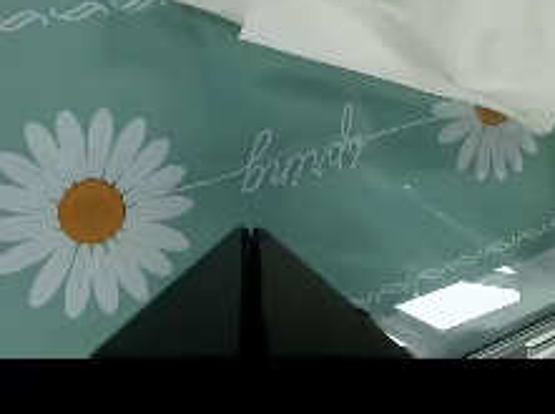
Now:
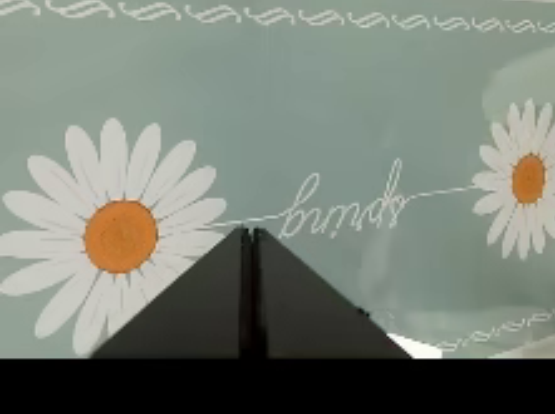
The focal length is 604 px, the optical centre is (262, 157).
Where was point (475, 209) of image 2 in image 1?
[440, 138]
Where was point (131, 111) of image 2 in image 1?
[80, 101]
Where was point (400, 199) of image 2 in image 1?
[358, 140]
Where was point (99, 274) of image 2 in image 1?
[78, 247]
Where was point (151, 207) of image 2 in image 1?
[115, 181]
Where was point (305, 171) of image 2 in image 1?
[255, 129]
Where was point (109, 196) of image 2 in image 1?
[74, 178]
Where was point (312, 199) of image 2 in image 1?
[267, 153]
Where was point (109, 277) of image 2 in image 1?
[87, 247]
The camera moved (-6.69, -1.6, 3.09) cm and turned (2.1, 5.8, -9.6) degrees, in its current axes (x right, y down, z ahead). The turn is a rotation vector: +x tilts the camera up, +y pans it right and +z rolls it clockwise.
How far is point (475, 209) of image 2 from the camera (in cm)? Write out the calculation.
Same point in image 1: (440, 138)
Lens distortion: small
Without the rotation = (440, 138) rotated by (-2.1, -5.8, 9.6) degrees = (374, 184)
Parallax in x = 374 - 475 = -101 px
Pixels from centre = 374 - 262 = 112 px
Depth = (focal length × move right - pixels from centre × move ahead) / parallax = (604 × (-6.69) - 112 × 3.09) / (-101) = (-4040.76 - 346.08) / (-101) = -4386.84 / (-101) = 43.4 cm
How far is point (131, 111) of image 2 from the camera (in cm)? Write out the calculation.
Same point in image 1: (80, 101)
Lens distortion: small
Without the rotation = (80, 101) rotated by (-2.1, -5.8, 9.6) degrees = (23, 86)
Parallax in x = 23 - 131 = -108 px
Pixels from centre = 23 - 262 = -239 px
Depth = (focal length × move right - pixels from centre × move ahead) / parallax = (604 × (-6.69) - (-239) × 3.09) / (-108) = (-4040.76 - (-738.51)) / (-108) = -3302.25 / (-108) = 30.6 cm
